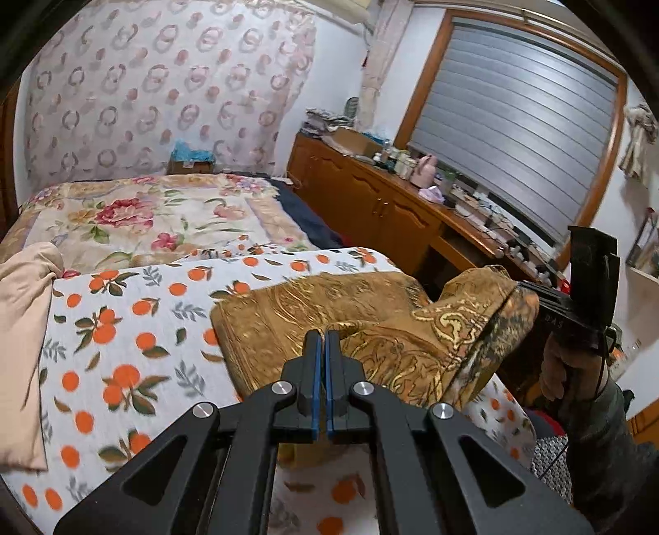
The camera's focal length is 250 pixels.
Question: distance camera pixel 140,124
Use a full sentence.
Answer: Pixel 140,124 has a depth from the camera of 110.3 cm.

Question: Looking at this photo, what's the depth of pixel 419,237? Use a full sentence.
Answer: The range from the camera to pixel 419,237 is 125.0 cm.

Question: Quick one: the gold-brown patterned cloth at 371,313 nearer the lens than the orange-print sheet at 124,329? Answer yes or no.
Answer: No.

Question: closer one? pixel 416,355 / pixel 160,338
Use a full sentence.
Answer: Of the two, pixel 416,355 and pixel 160,338, the one nearest the camera is pixel 416,355.

